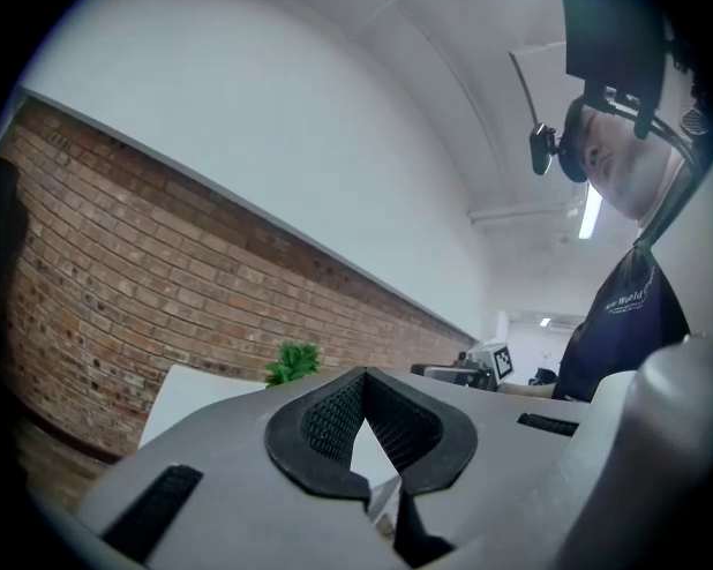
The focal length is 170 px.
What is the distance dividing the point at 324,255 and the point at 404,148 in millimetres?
973

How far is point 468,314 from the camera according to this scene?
6.555ft

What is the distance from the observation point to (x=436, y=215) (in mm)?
1316

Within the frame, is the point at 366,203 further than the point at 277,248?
Yes

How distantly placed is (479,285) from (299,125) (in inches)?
107.93

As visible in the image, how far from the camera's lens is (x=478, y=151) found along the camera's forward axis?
132.4 centimetres

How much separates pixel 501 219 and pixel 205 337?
2812mm

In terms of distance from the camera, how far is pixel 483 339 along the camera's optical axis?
2.78 metres

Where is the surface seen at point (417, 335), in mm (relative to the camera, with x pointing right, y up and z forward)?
(545, -456, 1495)

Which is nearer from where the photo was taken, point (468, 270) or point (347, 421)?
point (347, 421)

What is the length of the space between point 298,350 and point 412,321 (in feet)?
3.52

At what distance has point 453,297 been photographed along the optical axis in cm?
160.8

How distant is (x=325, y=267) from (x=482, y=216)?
207.7cm

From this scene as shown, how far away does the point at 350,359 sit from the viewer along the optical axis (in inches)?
40.65

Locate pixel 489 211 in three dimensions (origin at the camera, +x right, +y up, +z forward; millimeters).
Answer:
(1594, 881, 1691)

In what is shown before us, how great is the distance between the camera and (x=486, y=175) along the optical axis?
1540mm

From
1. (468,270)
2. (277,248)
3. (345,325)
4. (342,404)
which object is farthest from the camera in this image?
(468,270)

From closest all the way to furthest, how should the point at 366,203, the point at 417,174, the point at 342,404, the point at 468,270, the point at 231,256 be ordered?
the point at 342,404 < the point at 231,256 < the point at 366,203 < the point at 417,174 < the point at 468,270

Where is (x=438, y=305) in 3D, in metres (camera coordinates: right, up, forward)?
(0.704, -0.174, 1.402)

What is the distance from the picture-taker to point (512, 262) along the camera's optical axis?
2.76 m

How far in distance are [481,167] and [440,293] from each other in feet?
5.09

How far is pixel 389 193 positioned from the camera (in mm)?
949

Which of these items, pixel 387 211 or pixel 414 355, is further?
pixel 414 355
